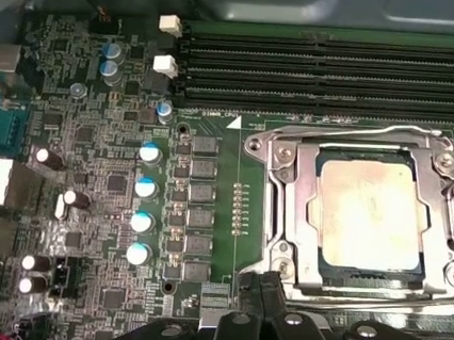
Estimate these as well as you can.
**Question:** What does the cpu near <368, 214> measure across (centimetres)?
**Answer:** 4.5 centimetres

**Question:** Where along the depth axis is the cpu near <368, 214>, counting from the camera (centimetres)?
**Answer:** 17.0 centimetres

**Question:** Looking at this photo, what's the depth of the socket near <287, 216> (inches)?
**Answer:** 6.7 inches

